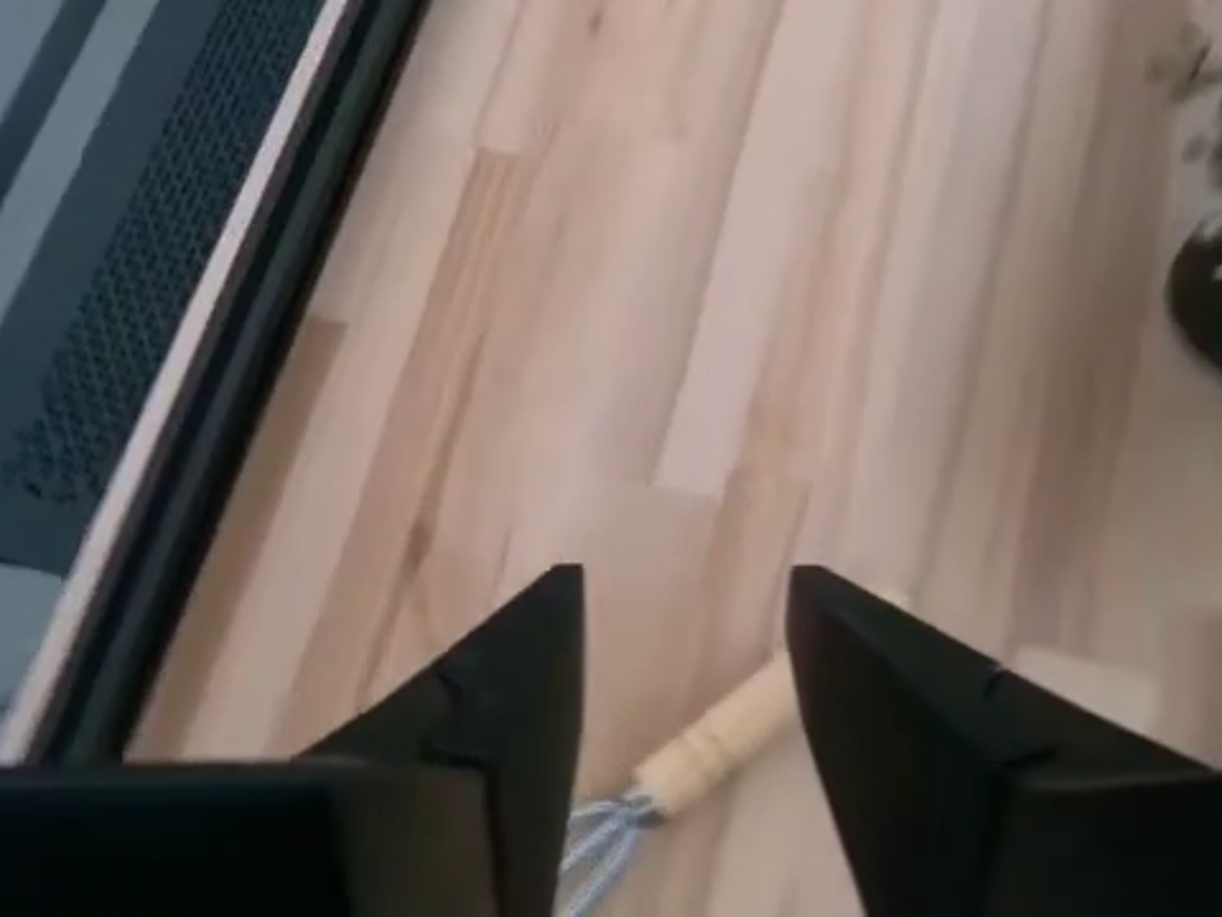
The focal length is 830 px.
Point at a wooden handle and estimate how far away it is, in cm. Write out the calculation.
Position in the image: (749, 717)
Opposite edges: (702, 714), (742, 763)
Apparent size = sqrt((742 - 702)^2 + (763 - 714)^2) = 63 px
Actual size: about 1.8 cm
Distance from the camera = focal length * actual size / apparent size = 830 * 1.8 / 63 = 23.7 cm
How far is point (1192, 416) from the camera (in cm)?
26.2
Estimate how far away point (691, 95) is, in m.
0.298
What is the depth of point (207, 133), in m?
0.492
